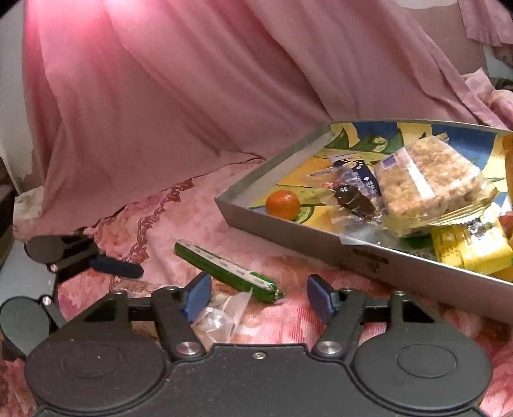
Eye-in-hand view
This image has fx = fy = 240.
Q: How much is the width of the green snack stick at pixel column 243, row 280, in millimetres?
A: ~17 mm
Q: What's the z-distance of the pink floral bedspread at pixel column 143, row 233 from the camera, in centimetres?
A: ~31.6 cm
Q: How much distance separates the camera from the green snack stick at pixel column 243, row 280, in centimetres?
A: ~17.4 cm
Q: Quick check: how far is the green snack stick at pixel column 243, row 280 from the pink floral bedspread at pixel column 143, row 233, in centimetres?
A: ~21.1 cm
